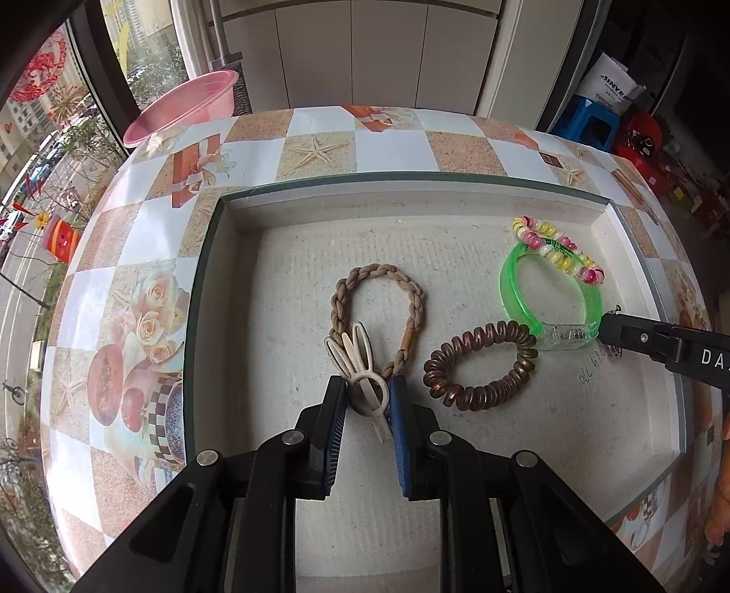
the cream bunny-ear hair clip at (x=363, y=372) camera range ... 0.128 meters.
the shallow white tray at (x=292, y=274) z-depth ... 0.154 meters.
lens-to-pink basin at (x=183, y=107) distance ... 0.612 meters.
the bench at (x=320, y=151) z-depth ... 0.202 meters.
the surface at (x=200, y=290) distance to camera ... 0.117 meters.
the surface at (x=517, y=158) camera range ... 0.211 meters.
